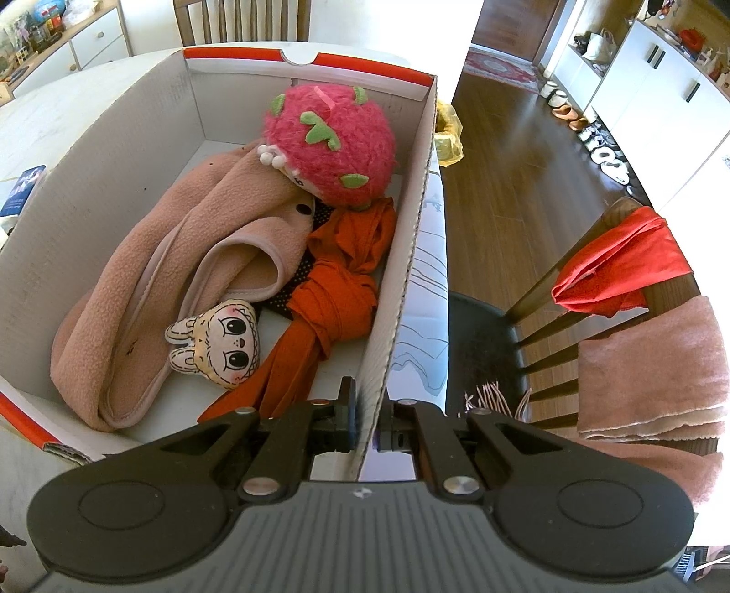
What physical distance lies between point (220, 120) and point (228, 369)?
0.720ft

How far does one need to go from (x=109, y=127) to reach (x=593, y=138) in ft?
7.294

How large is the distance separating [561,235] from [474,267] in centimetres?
47.8

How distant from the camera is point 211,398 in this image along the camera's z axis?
0.596 feet

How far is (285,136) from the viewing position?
6.97 inches

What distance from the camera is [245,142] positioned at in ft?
0.870

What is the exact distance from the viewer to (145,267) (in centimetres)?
16.0

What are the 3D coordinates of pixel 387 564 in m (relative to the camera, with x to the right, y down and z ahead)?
(0.003, 0.037, 0.037)

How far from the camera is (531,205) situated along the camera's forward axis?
1.232 meters

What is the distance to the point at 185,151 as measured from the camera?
252 millimetres

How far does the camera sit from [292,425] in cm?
7.8

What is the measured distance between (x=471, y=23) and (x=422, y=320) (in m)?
1.078

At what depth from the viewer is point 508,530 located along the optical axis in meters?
0.041

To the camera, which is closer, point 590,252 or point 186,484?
point 186,484

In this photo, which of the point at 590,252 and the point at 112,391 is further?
the point at 590,252

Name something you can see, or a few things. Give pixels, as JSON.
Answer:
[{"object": "box", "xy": [397, 292]}]

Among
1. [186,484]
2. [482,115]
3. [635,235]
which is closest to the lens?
[186,484]

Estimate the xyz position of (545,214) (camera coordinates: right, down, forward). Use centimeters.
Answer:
(74.3, -35.7, 122.1)
